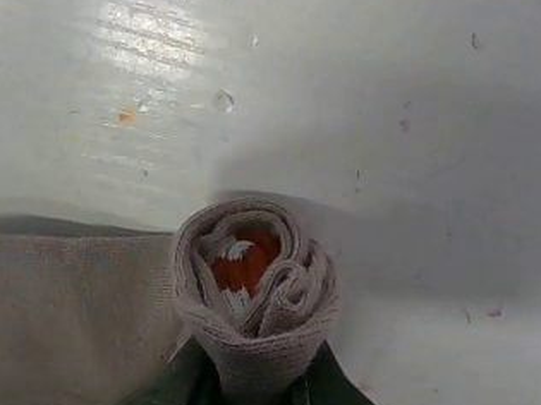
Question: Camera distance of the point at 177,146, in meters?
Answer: 0.146

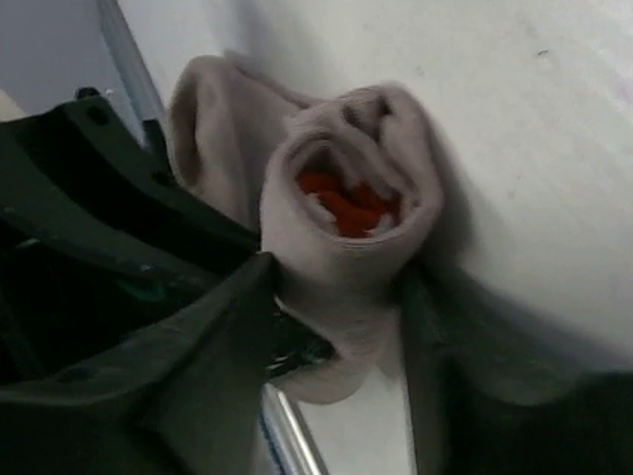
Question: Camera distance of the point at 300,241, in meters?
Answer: 0.129

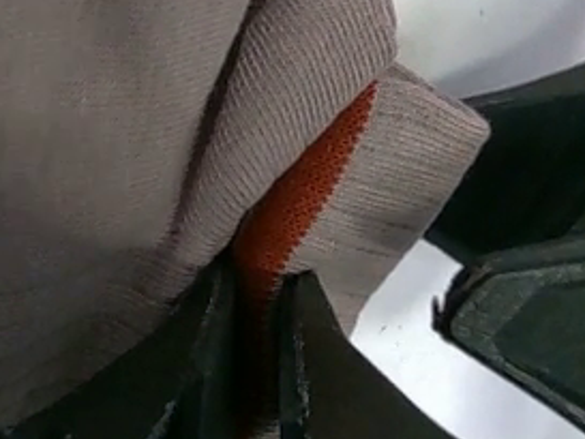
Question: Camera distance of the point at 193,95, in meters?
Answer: 0.119

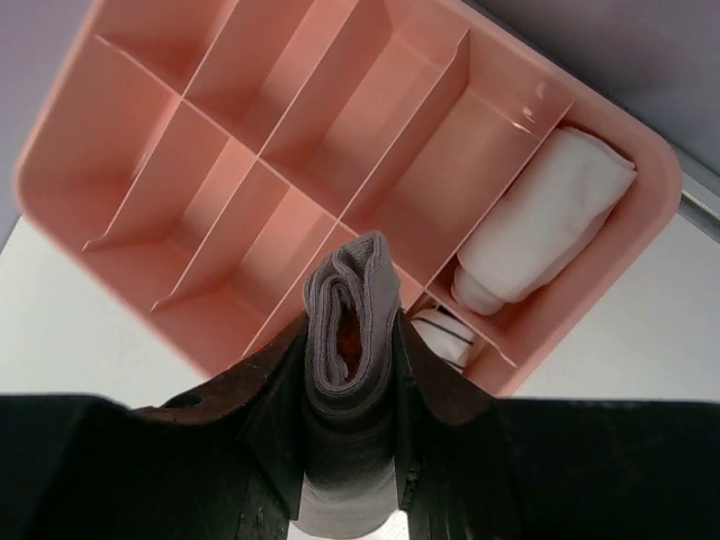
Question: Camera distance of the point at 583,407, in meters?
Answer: 0.033

